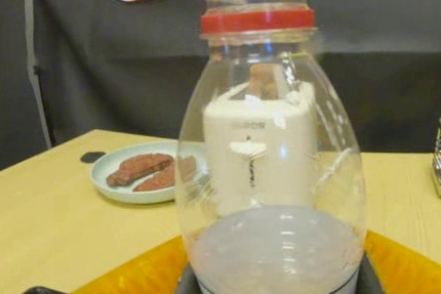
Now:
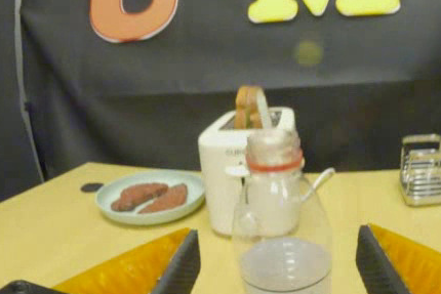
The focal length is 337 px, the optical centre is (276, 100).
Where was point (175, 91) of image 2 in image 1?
[190, 54]
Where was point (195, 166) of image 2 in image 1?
[201, 139]
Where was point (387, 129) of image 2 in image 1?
[423, 106]
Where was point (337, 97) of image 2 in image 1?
[370, 67]
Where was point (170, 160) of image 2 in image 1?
[183, 128]
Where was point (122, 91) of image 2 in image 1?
[133, 55]
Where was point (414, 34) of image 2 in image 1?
out of view
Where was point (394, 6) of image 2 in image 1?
out of view
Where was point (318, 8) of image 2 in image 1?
out of view
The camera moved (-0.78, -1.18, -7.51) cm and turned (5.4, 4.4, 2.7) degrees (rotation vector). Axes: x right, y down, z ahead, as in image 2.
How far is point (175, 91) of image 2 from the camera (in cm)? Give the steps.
In image 1: (190, 54)
Lens distortion: too large to triangulate
Depth ~ 80.3 cm
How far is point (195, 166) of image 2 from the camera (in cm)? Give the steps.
In image 1: (201, 139)
Lens distortion: too large to triangulate
Depth ~ 81.8 cm
